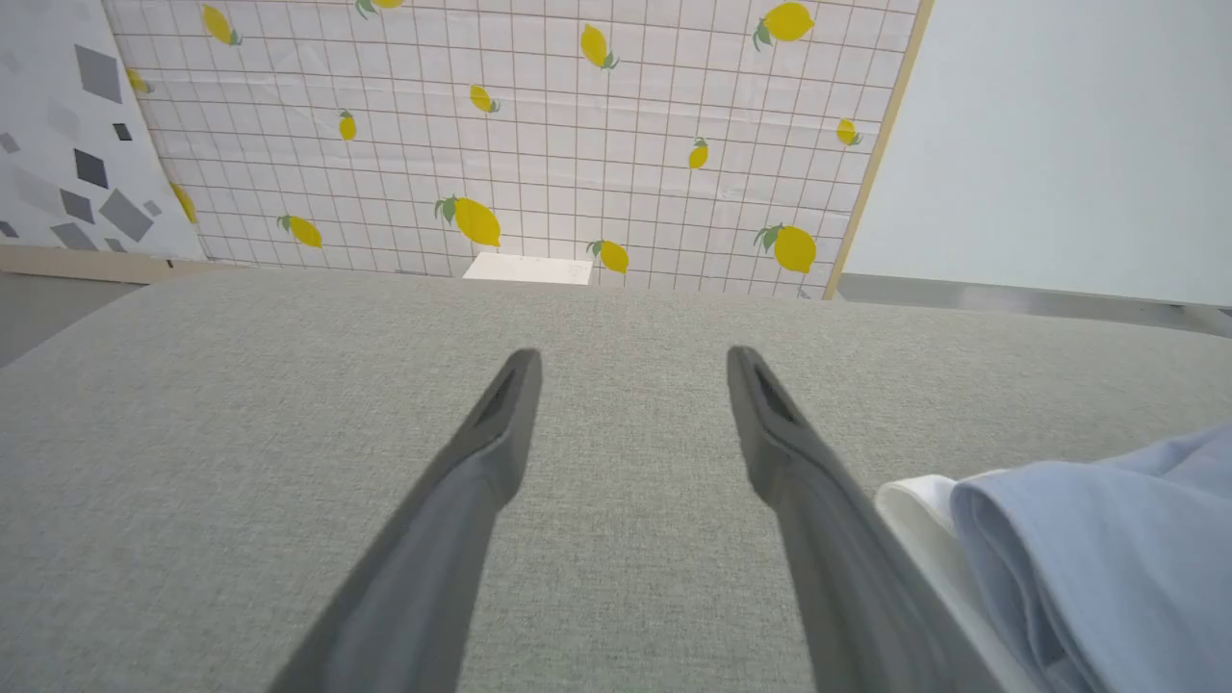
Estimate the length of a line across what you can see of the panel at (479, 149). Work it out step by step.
True size: about 126.0 cm
Edges: (157, 149), (875, 149)
Size in pixels = 875 - 157 = 718 px
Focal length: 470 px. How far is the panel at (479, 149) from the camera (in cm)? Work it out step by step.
Depth = focal length * true size / size in pixels = 470 * 126.0 / 718 = 82.5 cm
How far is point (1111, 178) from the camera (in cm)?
94.4
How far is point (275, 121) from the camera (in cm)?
78.1
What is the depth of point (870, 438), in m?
0.247
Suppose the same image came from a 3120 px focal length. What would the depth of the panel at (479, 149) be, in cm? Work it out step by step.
Depth = focal length * true size / size in pixels = 3120 * 126.0 / 718 = 547.5 cm
